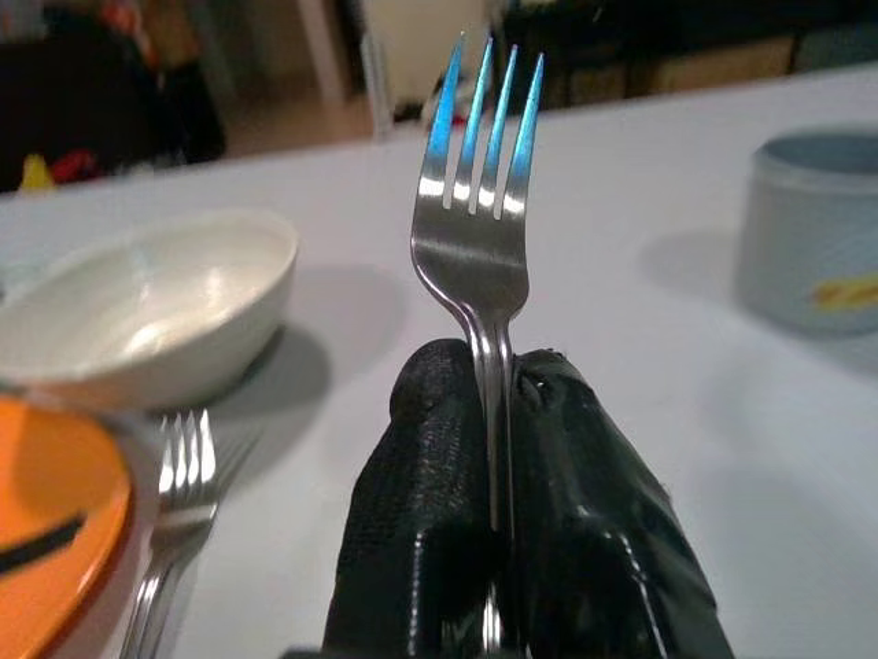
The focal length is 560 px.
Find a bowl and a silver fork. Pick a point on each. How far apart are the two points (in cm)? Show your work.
Bowl: at (147, 321), depth ≈ 32.2 cm
Silver fork: at (468, 253), depth ≈ 11.8 cm
Difference across the image ≈ 18.0 cm
Depth difference = 32.2 − 11.8 = 20.4 cm
Total distance = √(difference across the image² + depth difference²) = √(18.0² + 20.4²) = 27.2 cm
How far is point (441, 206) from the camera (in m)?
0.12
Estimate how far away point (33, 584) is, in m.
0.19
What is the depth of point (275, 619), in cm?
18.7
